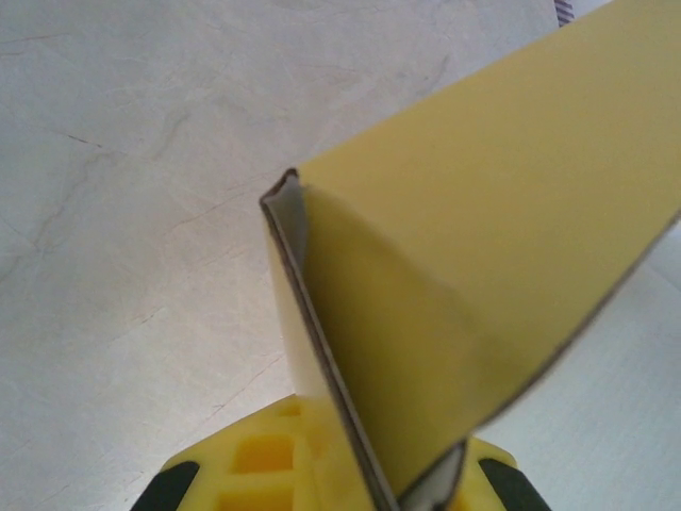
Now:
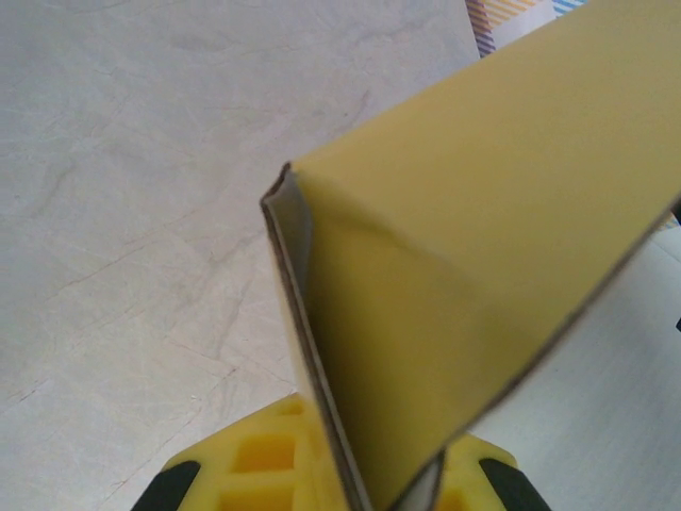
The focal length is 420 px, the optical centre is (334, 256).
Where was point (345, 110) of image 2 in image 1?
[425, 73]
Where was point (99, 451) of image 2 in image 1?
[203, 376]
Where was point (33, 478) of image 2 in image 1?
[151, 391]
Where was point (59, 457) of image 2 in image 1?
[171, 376]
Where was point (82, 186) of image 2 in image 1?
[194, 133]
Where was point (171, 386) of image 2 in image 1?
[264, 325]
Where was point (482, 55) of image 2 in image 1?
[560, 24]
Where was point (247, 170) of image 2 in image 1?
[335, 128]
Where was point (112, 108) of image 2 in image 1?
[220, 61]
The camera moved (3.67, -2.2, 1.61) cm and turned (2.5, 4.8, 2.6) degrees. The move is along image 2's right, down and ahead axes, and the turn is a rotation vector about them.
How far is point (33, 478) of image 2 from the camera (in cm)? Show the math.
In image 1: (151, 391)
Lens distortion: small
Without the rotation = (151, 391) rotated by (-2.5, -4.8, -2.6) degrees = (111, 427)
Disparity in x = 111 - 33 = 78 px
Pixels from centre = 111 - 334 = -223 px
Depth = (focal length * move right - pixels from centre * move ahead) / disparity = (420 * 3.67 - (-223) * 1.61) / 78 = (1541.4 - (-359.03)) / 78 = 1900.43 / 78 = 24.4 cm
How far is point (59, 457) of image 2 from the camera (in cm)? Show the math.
In image 1: (171, 376)
Lens distortion: small
Without the rotation = (171, 376) rotated by (-2.5, -4.8, -2.6) degrees = (133, 409)
Disparity in x = 133 - 59 = 74 px
Pixels from centre = 133 - 334 = -201 px
Depth = (focal length * move right - pixels from centre * move ahead) / disparity = (420 * 3.67 - (-201) * 1.61) / 74 = (1541.4 - (-323.61)) / 74 = 1865.01 / 74 = 25.2 cm
